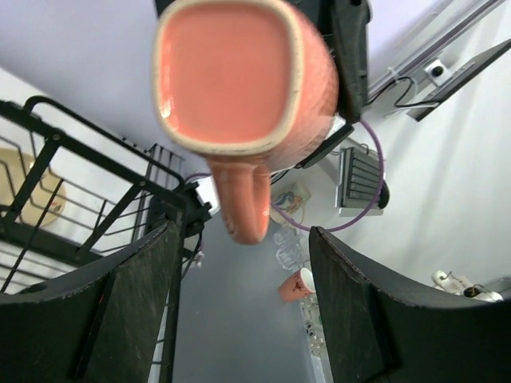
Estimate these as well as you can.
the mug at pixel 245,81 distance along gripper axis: 6mm
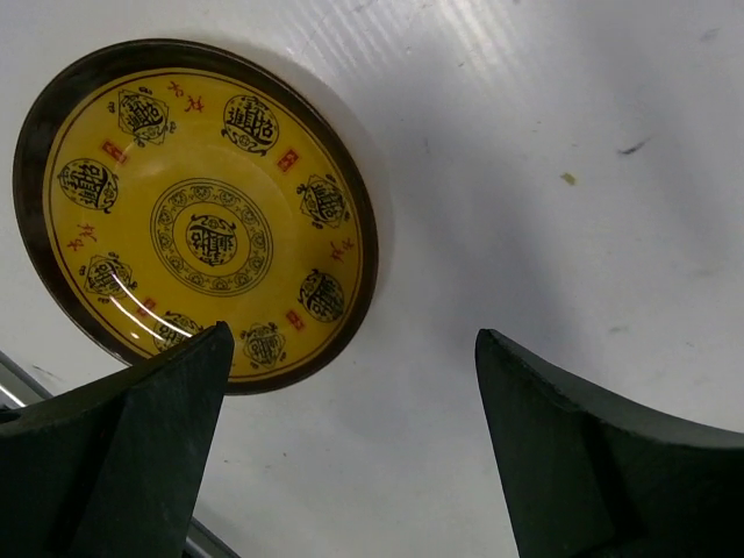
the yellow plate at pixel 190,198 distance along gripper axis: 67mm
